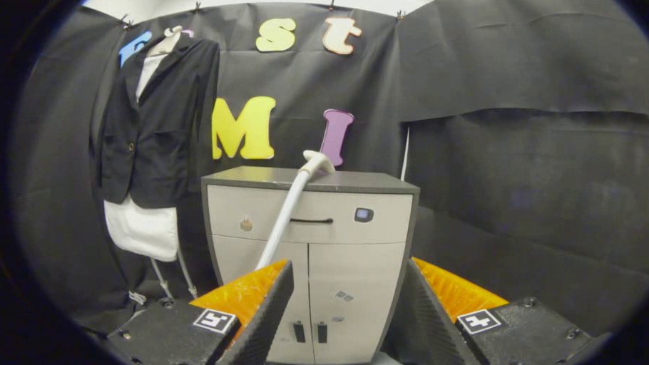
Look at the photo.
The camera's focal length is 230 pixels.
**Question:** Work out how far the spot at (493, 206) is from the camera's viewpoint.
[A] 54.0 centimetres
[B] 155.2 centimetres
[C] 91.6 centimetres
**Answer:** [A] 54.0 centimetres

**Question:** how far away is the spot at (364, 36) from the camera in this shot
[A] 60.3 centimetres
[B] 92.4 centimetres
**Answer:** [B] 92.4 centimetres

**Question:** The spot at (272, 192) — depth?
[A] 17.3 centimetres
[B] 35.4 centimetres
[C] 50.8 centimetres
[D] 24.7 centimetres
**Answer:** [C] 50.8 centimetres

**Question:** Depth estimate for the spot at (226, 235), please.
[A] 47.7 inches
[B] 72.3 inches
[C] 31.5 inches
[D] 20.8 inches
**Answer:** [D] 20.8 inches

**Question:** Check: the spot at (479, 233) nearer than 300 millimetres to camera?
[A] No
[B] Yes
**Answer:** [A] No

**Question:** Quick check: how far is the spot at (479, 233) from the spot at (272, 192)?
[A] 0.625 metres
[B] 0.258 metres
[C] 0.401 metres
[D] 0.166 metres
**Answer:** [A] 0.625 metres

